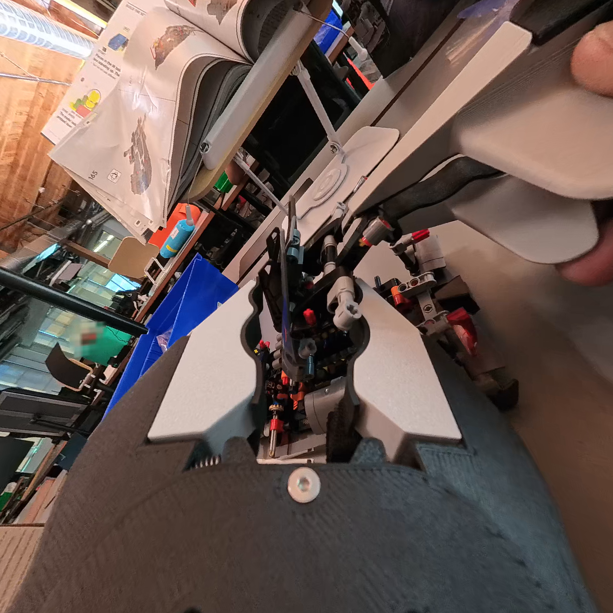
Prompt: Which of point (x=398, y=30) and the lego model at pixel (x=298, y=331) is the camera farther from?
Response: point (x=398, y=30)

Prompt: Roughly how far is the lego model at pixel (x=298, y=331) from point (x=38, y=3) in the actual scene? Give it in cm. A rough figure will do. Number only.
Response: 498

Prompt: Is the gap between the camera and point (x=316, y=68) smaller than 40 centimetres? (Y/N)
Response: N

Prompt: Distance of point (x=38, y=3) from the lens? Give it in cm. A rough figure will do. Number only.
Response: 270

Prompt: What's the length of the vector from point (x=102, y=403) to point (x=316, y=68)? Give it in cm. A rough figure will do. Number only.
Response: 292

